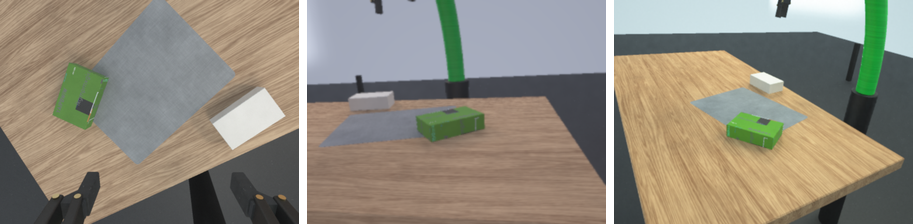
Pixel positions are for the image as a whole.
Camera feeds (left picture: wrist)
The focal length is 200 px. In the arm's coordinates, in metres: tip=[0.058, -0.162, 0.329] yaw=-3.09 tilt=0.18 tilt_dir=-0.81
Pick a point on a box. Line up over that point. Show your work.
Box: at (247, 117)
Where the gripper would land: (171, 119)
Offset right in the image ~ 0.133 m
Offset up in the image ~ 0.013 m
Image right, in the arm's axes = (cos(yaw), sin(yaw)) = (cos(-3.09), sin(-3.09)) = (-0.999, -0.052)
Image up, in the arm's axes = (-sin(yaw), cos(yaw)) = (0.052, -0.999)
Move = offset right * image right + offset up * image up = 0.133 * (-0.999, -0.052) + 0.013 * (0.052, -0.999) = (-0.132, -0.020) m
New position = tip + move = (0.058, -0.162) + (-0.132, -0.020) = (-0.074, -0.182) m
Length of the move = sqrt((-0.132)**2 + (-0.020)**2) = 0.134 m
Lined up already (within 0.02 m)? 0.134 >= 0.02, so no
